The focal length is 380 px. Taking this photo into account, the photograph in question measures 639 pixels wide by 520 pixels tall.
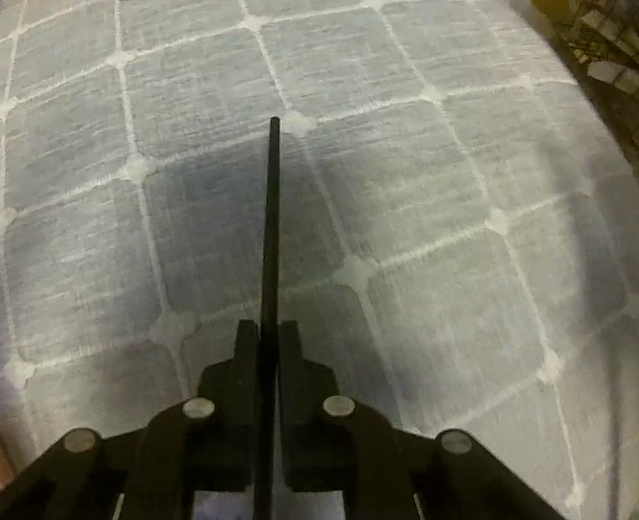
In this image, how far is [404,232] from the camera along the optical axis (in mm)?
152

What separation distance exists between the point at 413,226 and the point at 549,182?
0.09 m

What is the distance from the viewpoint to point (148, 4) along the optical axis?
17.0 cm

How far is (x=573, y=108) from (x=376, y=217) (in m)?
0.16

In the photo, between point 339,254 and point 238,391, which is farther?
point 339,254

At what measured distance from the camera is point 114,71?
156 mm

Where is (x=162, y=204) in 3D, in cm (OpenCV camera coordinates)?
(-6.2, -2.2, 14.3)

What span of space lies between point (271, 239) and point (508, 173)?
0.12 m

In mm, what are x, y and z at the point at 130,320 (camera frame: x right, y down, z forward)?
(-70, 24, 130)

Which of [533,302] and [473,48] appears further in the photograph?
[473,48]

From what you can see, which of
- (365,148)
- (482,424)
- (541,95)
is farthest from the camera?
(541,95)

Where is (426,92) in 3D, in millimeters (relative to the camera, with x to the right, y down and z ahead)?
(55, -81, 171)

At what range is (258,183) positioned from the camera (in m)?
0.15

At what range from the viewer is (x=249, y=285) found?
139 mm

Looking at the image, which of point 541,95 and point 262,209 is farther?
point 541,95

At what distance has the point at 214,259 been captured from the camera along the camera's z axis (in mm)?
140

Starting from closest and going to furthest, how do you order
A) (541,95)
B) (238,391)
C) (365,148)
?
(238,391) < (365,148) < (541,95)

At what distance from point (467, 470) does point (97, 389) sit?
12.6 centimetres

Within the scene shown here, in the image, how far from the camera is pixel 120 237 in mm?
137

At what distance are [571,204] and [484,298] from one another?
0.08 meters

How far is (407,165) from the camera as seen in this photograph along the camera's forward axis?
0.524ft

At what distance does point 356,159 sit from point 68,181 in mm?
127

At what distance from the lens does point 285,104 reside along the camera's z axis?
16.1 centimetres
